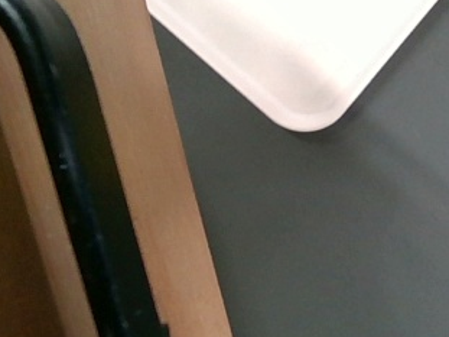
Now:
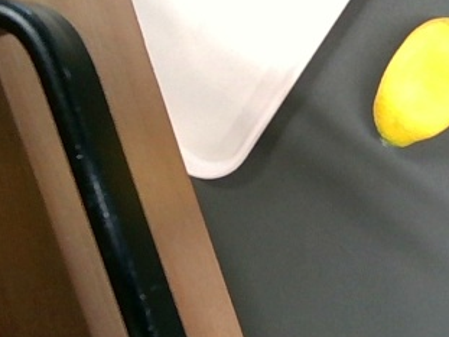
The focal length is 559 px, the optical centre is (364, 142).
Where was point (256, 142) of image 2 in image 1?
[355, 98]
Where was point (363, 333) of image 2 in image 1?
[447, 305]
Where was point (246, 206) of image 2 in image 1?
[337, 164]
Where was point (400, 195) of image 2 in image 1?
out of view
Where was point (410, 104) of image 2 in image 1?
out of view
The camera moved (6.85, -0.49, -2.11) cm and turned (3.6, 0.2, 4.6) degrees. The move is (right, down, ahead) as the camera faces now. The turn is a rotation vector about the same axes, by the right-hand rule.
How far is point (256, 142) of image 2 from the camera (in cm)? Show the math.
Match in image 1: (355, 98)
Lens distortion: small
Without the rotation = (355, 98) rotated by (-3.6, -0.2, -4.6) degrees = (351, 134)
Shift in x = 351 - 256 = 95 px
Pixels from centre = 351 - 364 = -13 px
Depth = (focal length · move right - pixels from centre · move ahead) / shift = (559 · 6.85 - (-13) · (-2.11)) / 95 = (3829.15 - 27.43) / 95 = 3801.72 / 95 = 40.0 cm
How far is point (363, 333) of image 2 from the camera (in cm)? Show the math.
Match in image 1: (447, 305)
Lens distortion: small
Without the rotation = (447, 305) rotated by (-3.6, -0.2, -4.6) degrees = (461, 336)
Shift in x = 461 - 363 = 98 px
Pixels from centre = 461 - 364 = 97 px
Depth = (focal length · move right - pixels from centre · move ahead) / shift = (559 · 6.85 - 97 · (-2.11)) / 98 = (3829.15 - (-204.67)) / 98 = 4033.82 / 98 = 41.2 cm
